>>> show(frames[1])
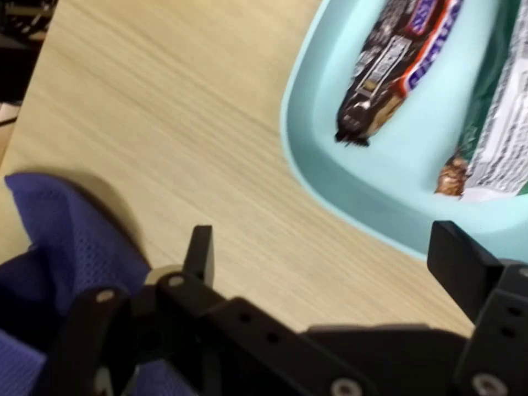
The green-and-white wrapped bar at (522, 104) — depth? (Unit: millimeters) 215 millimeters
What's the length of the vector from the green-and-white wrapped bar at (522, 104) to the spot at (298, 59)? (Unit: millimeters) 121 millimeters
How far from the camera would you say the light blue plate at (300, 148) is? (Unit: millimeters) 267 millimeters
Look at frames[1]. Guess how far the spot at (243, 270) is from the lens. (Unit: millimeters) 308 millimeters
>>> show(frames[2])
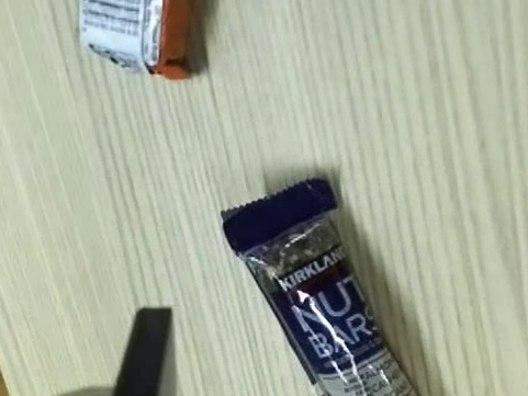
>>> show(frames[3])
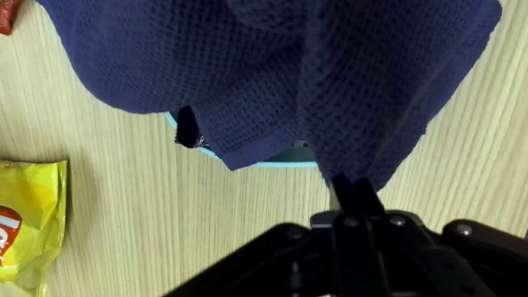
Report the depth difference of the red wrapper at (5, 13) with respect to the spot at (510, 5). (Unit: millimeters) 39 millimeters
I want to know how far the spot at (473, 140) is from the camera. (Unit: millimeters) 286 millimeters
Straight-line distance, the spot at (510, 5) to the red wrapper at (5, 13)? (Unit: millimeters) 333 millimeters
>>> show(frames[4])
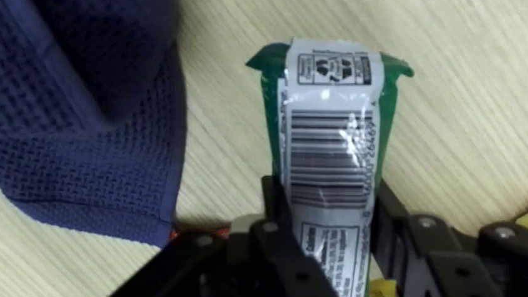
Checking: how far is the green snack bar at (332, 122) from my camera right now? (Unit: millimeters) 146 millimeters
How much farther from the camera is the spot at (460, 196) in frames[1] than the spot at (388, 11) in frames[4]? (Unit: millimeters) 33 millimeters
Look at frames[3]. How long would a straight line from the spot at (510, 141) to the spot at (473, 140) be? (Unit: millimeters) 25 millimeters
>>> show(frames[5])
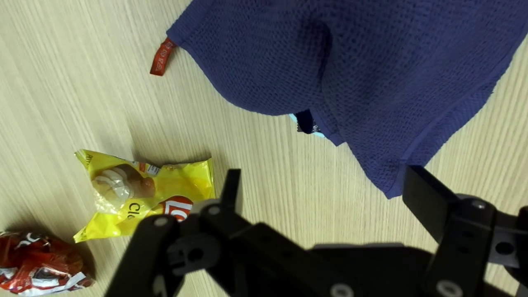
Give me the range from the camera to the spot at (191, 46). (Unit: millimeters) 268 millimeters
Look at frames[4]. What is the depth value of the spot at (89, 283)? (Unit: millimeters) 275 millimeters
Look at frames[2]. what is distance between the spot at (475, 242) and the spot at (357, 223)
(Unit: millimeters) 46 millimeters
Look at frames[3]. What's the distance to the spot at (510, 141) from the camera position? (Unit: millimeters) 283 millimeters
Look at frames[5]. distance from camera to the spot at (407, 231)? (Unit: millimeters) 368 millimeters
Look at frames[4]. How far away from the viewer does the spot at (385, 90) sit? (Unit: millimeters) 144 millimeters
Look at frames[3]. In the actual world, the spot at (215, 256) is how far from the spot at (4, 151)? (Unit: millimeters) 195 millimeters
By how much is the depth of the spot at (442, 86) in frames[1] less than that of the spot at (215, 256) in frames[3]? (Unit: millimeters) 113 millimeters
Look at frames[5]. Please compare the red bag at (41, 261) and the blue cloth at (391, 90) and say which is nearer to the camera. The blue cloth
